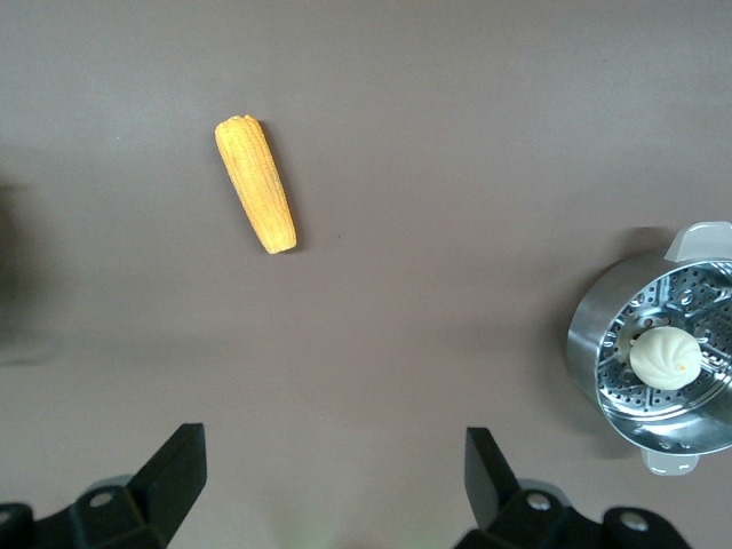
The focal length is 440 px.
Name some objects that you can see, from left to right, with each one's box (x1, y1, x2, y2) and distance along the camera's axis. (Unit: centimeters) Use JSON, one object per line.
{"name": "yellow corn cob", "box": [215, 116, 296, 254], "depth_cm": 47.1}
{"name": "metal steamer pot", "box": [567, 222, 732, 475], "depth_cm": 54.7}

